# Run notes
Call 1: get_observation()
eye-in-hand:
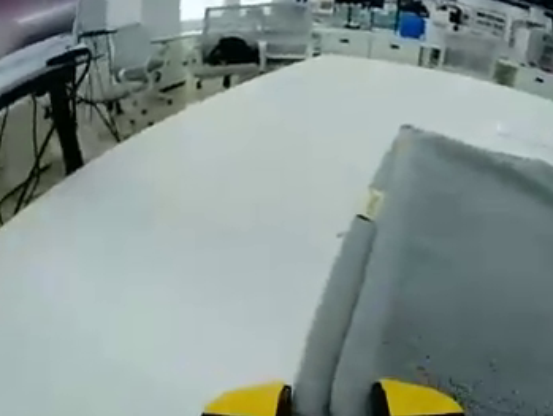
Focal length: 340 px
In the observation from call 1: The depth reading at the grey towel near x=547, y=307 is 0.136 meters.
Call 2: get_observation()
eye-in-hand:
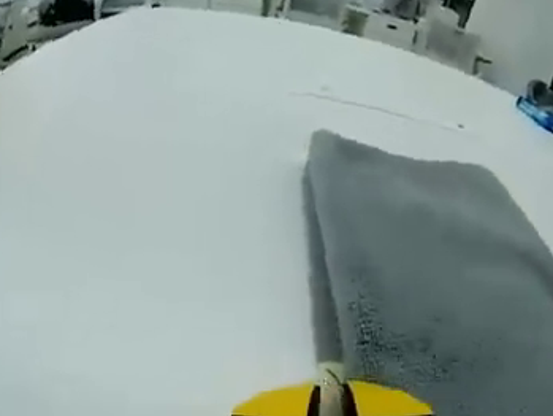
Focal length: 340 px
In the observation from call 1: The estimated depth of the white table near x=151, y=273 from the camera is 0.185 meters.
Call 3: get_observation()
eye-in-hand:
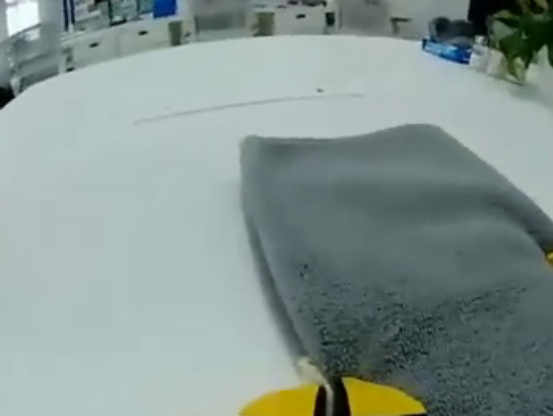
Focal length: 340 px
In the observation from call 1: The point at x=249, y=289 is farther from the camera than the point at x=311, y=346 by 0.037 meters.
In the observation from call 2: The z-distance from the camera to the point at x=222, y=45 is 0.505 meters.
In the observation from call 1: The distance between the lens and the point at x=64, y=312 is 0.160 meters.
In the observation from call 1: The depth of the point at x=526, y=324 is 0.129 meters.
